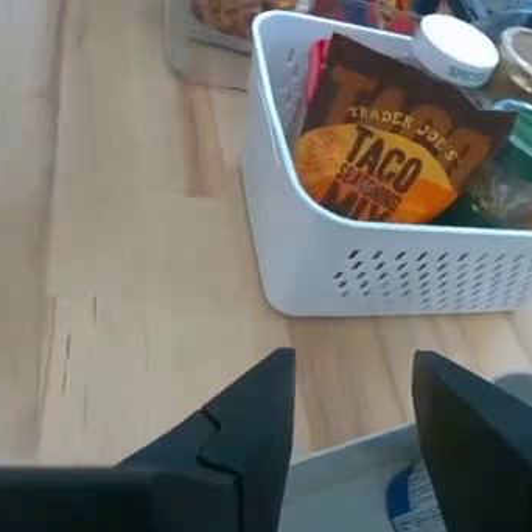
Along the gripper's pointing direction, the brown taco packet near (385, 154) lies ahead of the fingertips by 13.3cm.
The in-plane displacement between the gripper axis and the brown taco packet near (385, 154) amounts to 2.0cm right and 3.0cm up.
